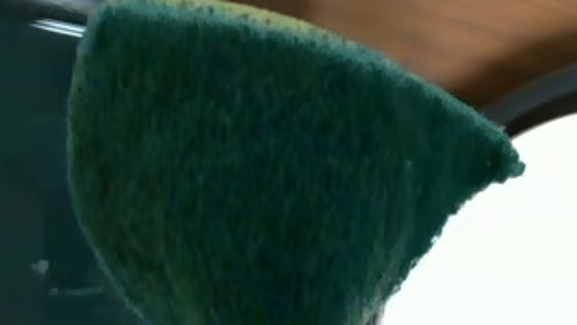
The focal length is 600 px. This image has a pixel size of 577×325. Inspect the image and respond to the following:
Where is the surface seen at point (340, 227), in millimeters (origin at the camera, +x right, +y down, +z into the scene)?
(7, 8, 77)

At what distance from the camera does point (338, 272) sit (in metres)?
0.077

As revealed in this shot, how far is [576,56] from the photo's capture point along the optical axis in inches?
9.65

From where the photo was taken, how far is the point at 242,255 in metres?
0.076

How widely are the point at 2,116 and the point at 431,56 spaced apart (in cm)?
15.1

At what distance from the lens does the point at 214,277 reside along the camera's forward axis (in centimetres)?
7.6

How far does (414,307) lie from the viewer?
225mm

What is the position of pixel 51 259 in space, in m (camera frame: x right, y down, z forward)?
(-0.079, 0.032, 0.196)

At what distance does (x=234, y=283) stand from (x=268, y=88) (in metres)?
0.025

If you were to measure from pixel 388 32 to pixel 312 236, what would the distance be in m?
0.161

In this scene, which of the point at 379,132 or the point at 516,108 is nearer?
the point at 379,132

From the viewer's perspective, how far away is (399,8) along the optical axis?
0.224 metres

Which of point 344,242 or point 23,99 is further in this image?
point 23,99

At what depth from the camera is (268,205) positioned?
0.247 feet

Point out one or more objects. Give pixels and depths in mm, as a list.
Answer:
- sponge (266, 238): 75 mm

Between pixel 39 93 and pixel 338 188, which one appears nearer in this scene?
pixel 338 188

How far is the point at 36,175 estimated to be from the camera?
0.193 metres

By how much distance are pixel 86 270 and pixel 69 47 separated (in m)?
0.073
